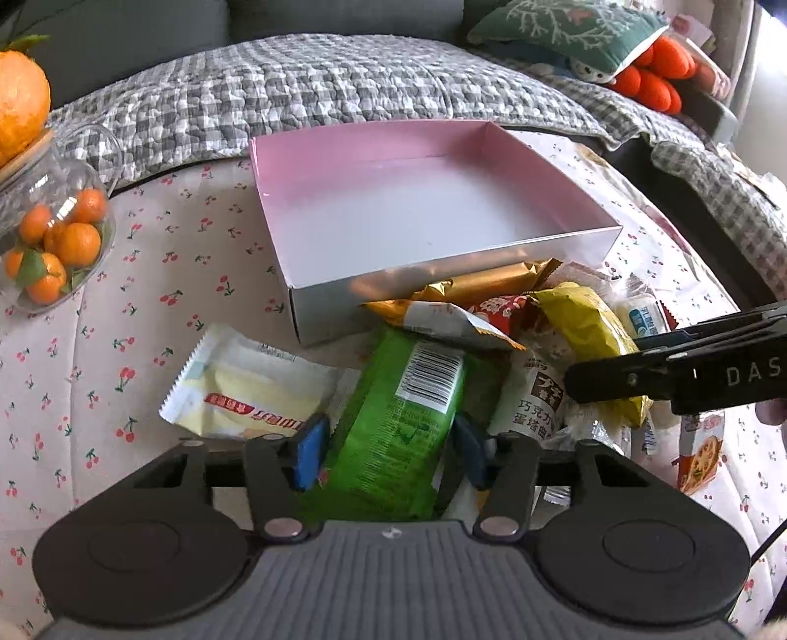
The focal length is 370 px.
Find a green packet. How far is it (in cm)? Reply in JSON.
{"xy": [399, 429], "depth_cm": 13.6}
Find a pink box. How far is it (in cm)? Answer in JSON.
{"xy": [369, 291], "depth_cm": 18.3}
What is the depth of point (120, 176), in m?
0.266
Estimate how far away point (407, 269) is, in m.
0.182
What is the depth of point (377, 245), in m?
0.257
